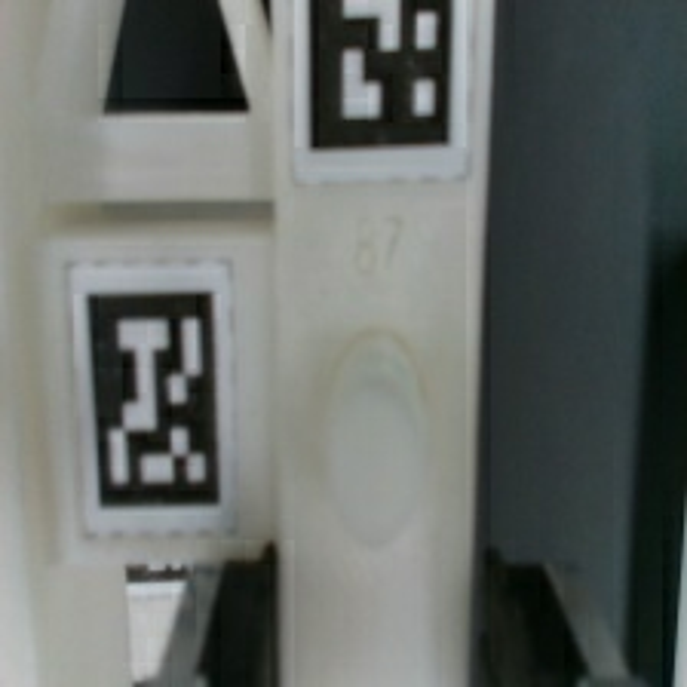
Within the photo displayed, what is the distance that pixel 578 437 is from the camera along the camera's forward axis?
18.0cm

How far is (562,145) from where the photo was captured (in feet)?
0.550

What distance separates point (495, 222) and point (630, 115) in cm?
4.9

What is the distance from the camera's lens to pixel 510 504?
184 millimetres

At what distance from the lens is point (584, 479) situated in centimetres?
18.2

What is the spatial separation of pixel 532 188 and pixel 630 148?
0.034 metres

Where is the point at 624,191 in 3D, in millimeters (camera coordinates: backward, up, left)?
(-169, 29, -96)

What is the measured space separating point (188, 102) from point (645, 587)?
198 millimetres

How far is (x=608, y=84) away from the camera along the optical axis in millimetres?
165

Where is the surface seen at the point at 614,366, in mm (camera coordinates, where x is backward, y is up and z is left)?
(-177, -6, -97)

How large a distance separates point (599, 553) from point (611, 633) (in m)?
0.020

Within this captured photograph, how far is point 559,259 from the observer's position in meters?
0.172

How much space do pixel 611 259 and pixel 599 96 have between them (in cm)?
3.2

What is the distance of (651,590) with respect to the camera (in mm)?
187

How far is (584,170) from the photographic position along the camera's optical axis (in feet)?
0.553

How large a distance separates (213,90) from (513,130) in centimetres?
10.4

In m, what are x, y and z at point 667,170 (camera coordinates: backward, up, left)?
(-0.168, 0.033, -0.110)

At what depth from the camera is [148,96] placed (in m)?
0.164
